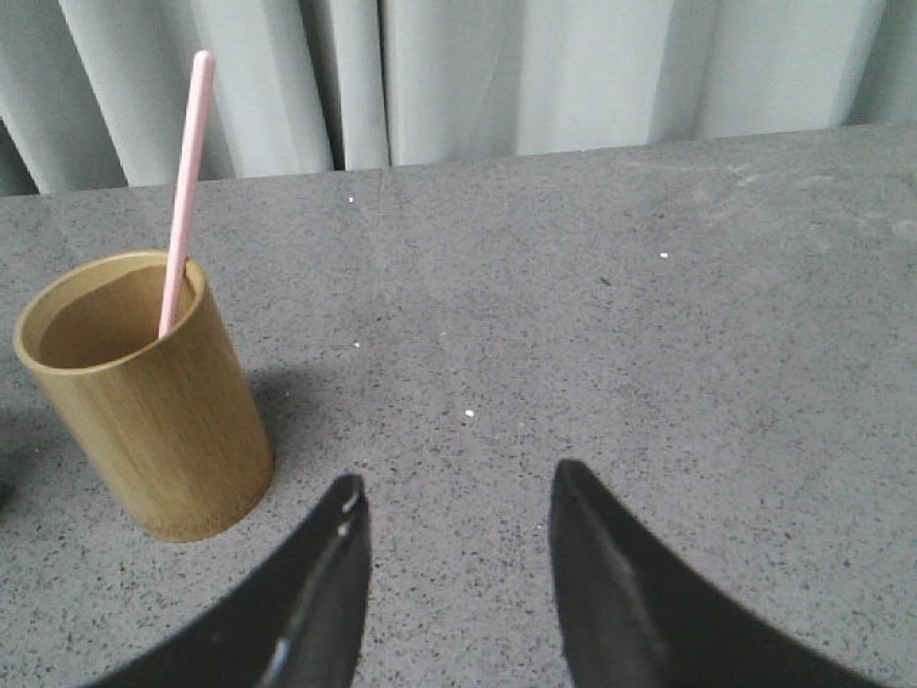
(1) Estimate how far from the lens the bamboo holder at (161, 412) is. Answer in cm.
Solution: ~30.2 centimetres.
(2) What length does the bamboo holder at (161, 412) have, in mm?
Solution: ~146 millimetres.
